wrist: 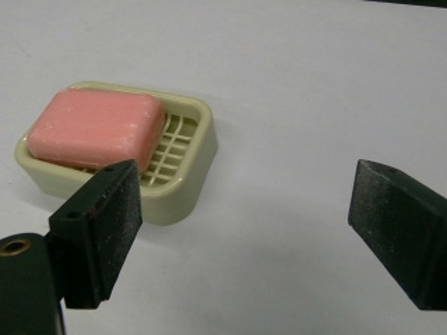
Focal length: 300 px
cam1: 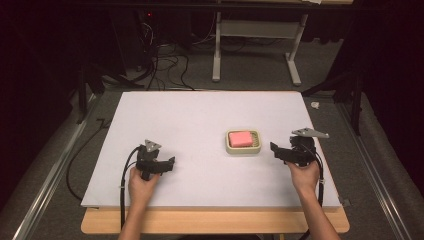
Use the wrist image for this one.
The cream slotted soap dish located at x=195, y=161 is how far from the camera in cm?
18.7 centimeters
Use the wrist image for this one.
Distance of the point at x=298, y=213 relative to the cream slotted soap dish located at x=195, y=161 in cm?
7.3 centimeters
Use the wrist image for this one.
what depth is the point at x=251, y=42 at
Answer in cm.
30.1 centimeters
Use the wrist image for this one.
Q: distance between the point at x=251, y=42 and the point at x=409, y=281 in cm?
27.4 centimeters
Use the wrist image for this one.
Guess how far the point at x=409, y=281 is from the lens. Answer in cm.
7.5 centimeters
